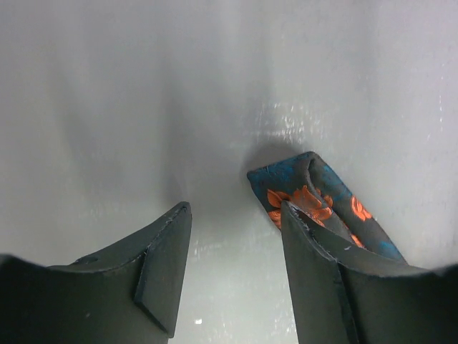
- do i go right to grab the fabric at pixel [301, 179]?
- yes
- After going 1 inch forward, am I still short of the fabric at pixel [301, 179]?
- no
